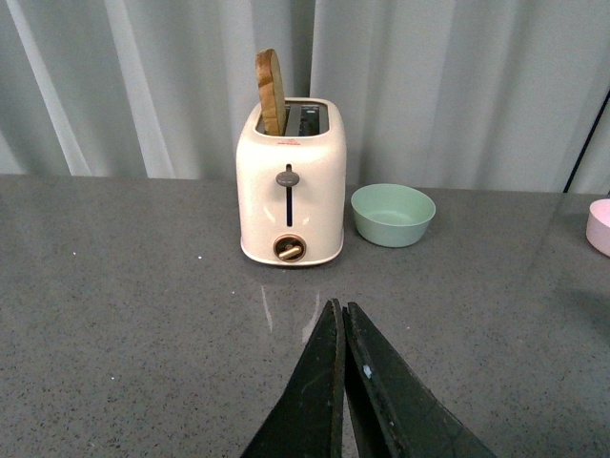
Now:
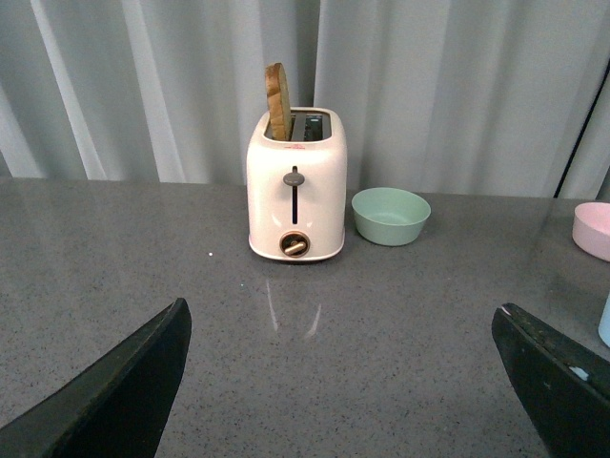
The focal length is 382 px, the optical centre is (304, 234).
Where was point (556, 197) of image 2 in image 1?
[566, 190]
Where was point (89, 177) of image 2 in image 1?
[72, 173]
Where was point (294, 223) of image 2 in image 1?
[289, 226]
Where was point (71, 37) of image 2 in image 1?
[46, 22]
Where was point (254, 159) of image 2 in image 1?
[244, 157]
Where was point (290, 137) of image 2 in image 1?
[284, 131]
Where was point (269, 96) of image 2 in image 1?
[260, 86]
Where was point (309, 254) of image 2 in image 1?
[305, 258]
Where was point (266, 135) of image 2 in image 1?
[257, 129]
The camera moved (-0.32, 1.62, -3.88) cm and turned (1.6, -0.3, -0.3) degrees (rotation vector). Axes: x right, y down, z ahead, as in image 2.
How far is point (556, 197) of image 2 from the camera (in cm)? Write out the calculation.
In image 1: (566, 190)
Lens distortion: small
With the camera's turn undone = (566, 190) rotated by (-1.6, 0.3, 0.3) degrees = (568, 202)
Disparity in x = 568 − 556 = 12 px
Pixels from centre = 568 − 304 = 264 px
Depth = (focal length × move right − pixels from centre × move ahead) / disparity = (382 × (-0.32) − 264 × (-3.88)) / 12 = (-122.24 − (-1024.32)) / 12 = 902.08 / 12 = 75.2 cm
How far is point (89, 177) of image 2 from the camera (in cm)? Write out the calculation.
In image 1: (72, 173)
Lens distortion: small
With the camera's turn undone = (72, 173) rotated by (-1.6, 0.3, 0.3) degrees = (76, 183)
Disparity in x = 76 − 89 = -13 px
Pixels from centre = 76 − 304 = -228 px
Depth = (focal length × move right − pixels from centre × move ahead) / disparity = (382 × (-0.32) − (-228) × (-3.88)) / (-13) = (-122.24 − 884.64) / (-13) = -1006.88 / (-13) = 77.5 cm
